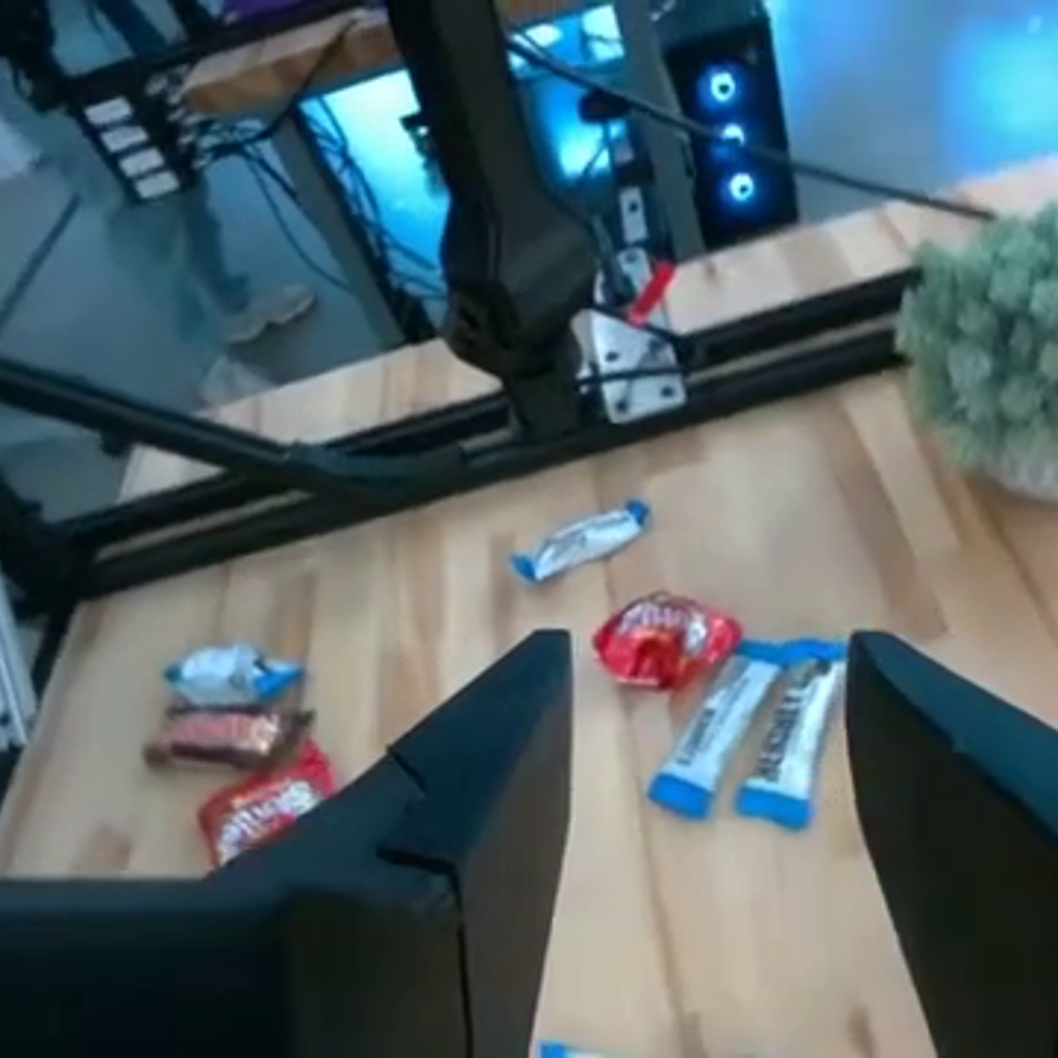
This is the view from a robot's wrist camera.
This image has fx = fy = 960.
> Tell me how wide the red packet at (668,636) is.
0.058 metres
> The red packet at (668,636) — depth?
0.486 metres
